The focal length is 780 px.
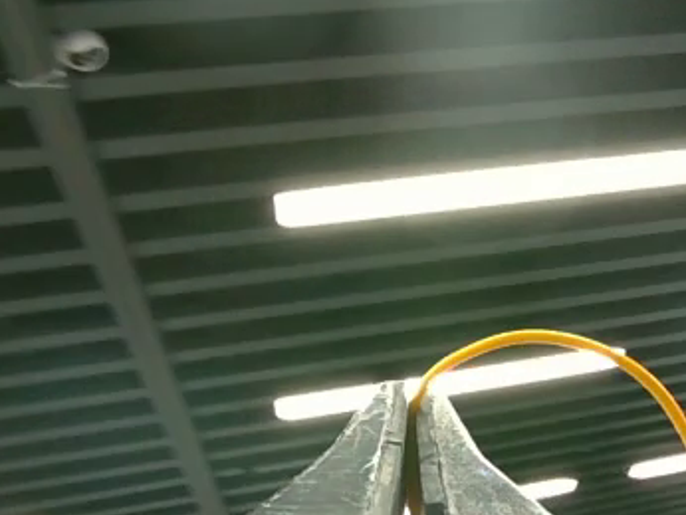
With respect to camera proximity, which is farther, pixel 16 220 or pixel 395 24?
pixel 16 220

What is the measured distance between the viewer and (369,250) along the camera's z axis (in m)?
1.895

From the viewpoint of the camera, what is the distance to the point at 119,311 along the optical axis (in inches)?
72.15

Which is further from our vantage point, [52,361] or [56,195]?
[52,361]

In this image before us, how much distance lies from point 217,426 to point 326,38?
1264 mm

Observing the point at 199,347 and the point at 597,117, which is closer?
the point at 597,117

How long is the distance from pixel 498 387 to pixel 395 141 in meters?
1.086

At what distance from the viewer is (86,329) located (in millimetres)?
1893

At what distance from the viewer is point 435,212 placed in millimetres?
1841

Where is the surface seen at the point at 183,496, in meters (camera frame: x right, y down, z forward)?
(-0.507, 0.765, 2.499)

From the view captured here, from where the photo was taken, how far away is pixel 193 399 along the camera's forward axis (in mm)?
2164

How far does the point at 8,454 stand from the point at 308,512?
7.681ft

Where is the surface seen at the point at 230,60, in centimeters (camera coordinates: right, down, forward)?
(-19.8, -35.4, 145.6)

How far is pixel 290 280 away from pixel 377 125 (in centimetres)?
50.2

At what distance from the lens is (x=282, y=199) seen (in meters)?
1.724

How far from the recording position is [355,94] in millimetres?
1561

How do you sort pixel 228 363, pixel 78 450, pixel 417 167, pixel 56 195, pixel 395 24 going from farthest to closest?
pixel 78 450 > pixel 228 363 > pixel 417 167 > pixel 56 195 > pixel 395 24

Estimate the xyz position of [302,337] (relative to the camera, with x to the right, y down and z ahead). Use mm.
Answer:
(-104, 214, 2074)

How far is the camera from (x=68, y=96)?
142.6 centimetres

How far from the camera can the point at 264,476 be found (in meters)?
2.528

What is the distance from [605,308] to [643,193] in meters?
0.430

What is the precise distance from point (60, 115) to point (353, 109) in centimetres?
54.1

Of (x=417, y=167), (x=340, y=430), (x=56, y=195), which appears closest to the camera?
(x=56, y=195)
